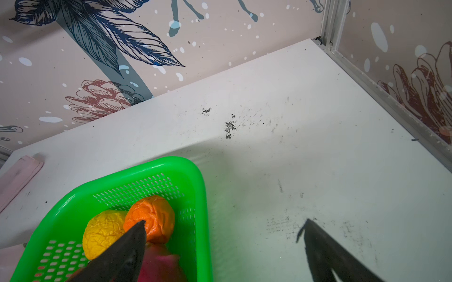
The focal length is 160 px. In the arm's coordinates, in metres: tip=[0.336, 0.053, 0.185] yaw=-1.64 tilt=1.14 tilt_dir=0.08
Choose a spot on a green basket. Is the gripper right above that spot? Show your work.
Green basket: pixel (168, 177)
Where the gripper would land: (259, 251)
Gap right in the image: about -0.122 m
Gap up in the image: about 0.090 m
Image right, in the arm's axes = (cos(yaw), sin(yaw)) = (cos(-1.64), sin(-1.64)) = (-0.069, -0.998)
Image up, in the arm's axes = (-sin(yaw), cos(yaw)) = (0.998, -0.069)
Move = gap right * image right + gap up * image up = -0.122 * (-0.069, -0.998) + 0.090 * (0.998, -0.069) = (0.098, 0.116) m
Goal = tip + move = (0.336, 0.053) + (0.098, 0.116) = (0.434, 0.169) m
Length of the move = sqrt(0.098^2 + 0.116^2) = 0.152 m
Lined up (within 0.02 m)? 0.152 >= 0.02, so no
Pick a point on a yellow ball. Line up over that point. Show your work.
Yellow ball: pixel (104, 230)
Where the gripper would land: (259, 251)
Gap right in the image: about -0.221 m
Gap up in the image: about 0.025 m
Image right, in the arm's axes = (cos(yaw), sin(yaw)) = (cos(-1.64), sin(-1.64)) = (-0.069, -0.998)
Image up, in the arm's axes = (-sin(yaw), cos(yaw)) = (0.998, -0.069)
Move = gap right * image right + gap up * image up = -0.221 * (-0.069, -0.998) + 0.025 * (0.998, -0.069) = (0.040, 0.219) m
Goal = tip + move = (0.336, 0.053) + (0.040, 0.219) = (0.376, 0.272) m
Length of the move = sqrt(0.040^2 + 0.219^2) = 0.223 m
Lined up to begin with (within 0.02 m)? 0.223 >= 0.02, so no
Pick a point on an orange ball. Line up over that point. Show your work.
Orange ball: pixel (153, 209)
Where the gripper would land: (259, 251)
Gap right in the image: about -0.142 m
Gap up in the image: about 0.046 m
Image right, in the arm's axes = (cos(yaw), sin(yaw)) = (cos(-1.64), sin(-1.64)) = (-0.069, -0.998)
Image up, in the arm's axes = (-sin(yaw), cos(yaw)) = (0.998, -0.069)
Move = gap right * image right + gap up * image up = -0.142 * (-0.069, -0.998) + 0.046 * (0.998, -0.069) = (0.056, 0.139) m
Goal = tip + move = (0.336, 0.053) + (0.056, 0.139) = (0.392, 0.192) m
Length of the move = sqrt(0.056^2 + 0.139^2) = 0.150 m
Lined up to begin with (within 0.02 m)? 0.150 >= 0.02, so no
